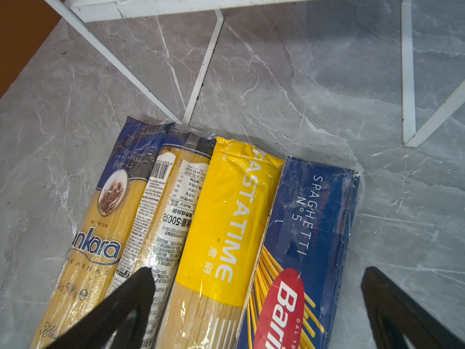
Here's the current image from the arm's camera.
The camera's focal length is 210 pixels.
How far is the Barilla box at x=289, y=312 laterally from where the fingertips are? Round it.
right: 2 cm
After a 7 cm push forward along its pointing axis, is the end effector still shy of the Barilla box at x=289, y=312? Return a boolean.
false
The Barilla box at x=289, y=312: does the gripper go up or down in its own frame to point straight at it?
down
